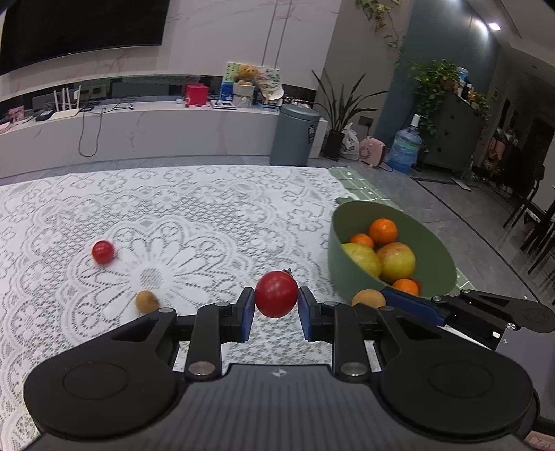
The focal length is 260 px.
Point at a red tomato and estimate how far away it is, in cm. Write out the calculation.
Position in the image: (276, 288)
Edges: (274, 318), (277, 270)
Apparent size = √((277 − 274)² + (318 − 270)²) = 48 px
Real size ≈ 2.9 cm
Distance = focal length × real size / apparent size = 260 × 2.9 / 48 = 15.7 cm
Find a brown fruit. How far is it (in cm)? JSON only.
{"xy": [145, 301], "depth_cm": 23.8}
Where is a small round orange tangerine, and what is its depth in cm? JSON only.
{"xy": [382, 230], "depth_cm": 37.2}
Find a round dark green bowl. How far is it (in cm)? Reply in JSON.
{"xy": [353, 217], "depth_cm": 38.4}
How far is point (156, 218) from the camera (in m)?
0.378
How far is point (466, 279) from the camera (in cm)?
42.5
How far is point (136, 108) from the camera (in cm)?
123.7
